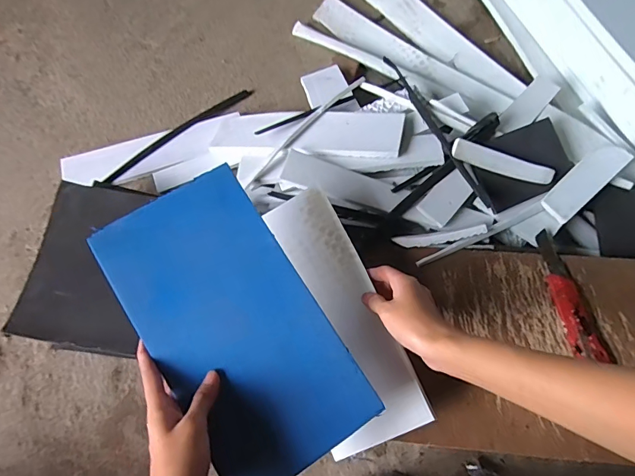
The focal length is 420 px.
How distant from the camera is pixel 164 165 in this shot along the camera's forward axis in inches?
26.18

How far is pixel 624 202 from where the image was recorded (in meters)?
0.545

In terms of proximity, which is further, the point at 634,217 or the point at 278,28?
the point at 278,28

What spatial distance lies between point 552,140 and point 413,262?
0.809 ft

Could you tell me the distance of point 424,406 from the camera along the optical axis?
1.363 feet

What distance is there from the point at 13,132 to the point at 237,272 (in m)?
0.569

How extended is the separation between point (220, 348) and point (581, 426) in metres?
0.292

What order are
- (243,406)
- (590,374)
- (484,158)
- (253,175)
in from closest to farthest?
(590,374) < (243,406) < (484,158) < (253,175)

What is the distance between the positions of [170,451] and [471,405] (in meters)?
0.312

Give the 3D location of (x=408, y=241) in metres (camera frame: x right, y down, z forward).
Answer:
(0.114, 0.005, 0.523)

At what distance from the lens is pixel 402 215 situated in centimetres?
55.4

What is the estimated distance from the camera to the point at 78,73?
0.756 m

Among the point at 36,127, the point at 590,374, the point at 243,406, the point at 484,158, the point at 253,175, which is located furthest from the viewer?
the point at 36,127

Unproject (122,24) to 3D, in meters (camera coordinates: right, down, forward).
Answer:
(-0.361, -0.397, 0.792)

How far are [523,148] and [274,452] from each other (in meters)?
0.477

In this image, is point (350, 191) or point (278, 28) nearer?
point (350, 191)

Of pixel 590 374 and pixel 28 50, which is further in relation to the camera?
pixel 28 50

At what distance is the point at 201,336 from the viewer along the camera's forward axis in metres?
0.389

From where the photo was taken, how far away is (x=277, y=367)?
39.0 centimetres

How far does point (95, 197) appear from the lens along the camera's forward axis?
1.934ft

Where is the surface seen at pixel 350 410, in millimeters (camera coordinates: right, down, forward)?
(30, 157, 383)

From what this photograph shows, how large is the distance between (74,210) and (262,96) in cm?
33.3

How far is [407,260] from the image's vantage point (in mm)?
518
